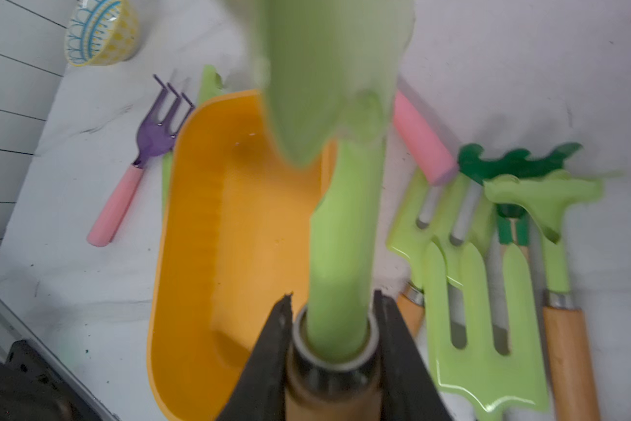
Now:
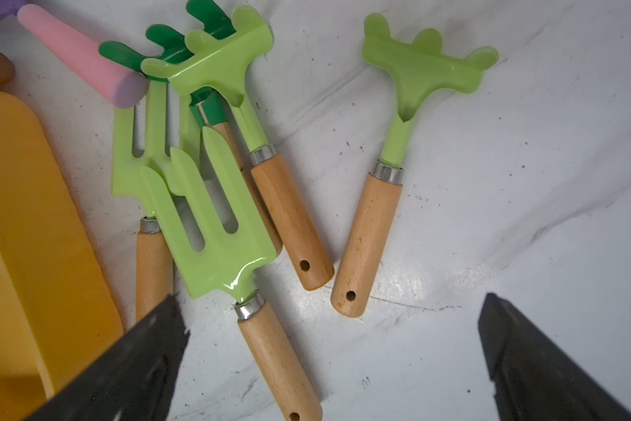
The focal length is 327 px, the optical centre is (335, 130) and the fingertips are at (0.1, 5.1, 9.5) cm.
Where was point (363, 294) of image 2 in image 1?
out of view
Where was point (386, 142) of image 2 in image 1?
out of view
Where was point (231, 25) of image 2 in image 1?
[562, 162]
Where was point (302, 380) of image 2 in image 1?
out of view
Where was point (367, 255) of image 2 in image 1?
out of view
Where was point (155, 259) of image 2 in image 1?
[410, 326]
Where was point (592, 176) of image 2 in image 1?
out of view
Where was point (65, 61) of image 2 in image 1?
[400, 127]
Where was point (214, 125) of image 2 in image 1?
[520, 246]
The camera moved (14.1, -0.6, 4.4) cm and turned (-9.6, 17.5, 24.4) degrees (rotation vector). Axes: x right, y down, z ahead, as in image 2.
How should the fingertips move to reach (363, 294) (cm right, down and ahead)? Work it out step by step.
Match in image 1: out of view, so can't triangulate
Depth by eye ≈ 19.4 cm
Right of the camera ≈ 1.6 cm
Down from the camera ≈ 9.0 cm
Offset = (right, down, depth) − fingertips = (1.6, 9.0, 19.4) − (0.1, 5.1, 9.5) = (1.5, 3.9, 9.9) cm
Is that point where the fingertips would close? no
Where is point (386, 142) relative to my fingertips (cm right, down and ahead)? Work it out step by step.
Match in image 1: out of view, so can't triangulate
Depth by eye ≈ 19.7 cm
Right of the camera = (x − centre x) × depth / focal length = (386 − 335) × 19.7 / 327 = 3.1 cm
Down from the camera = (y − centre y) × depth / focal length = (142 − 130) × 19.7 / 327 = 0.7 cm
Offset = (right, down, depth) − fingertips = (3.1, 0.7, 19.7) − (0.1, 5.1, 9.5) = (3.0, -4.4, 10.2) cm
Is that point where the fingertips would close? no
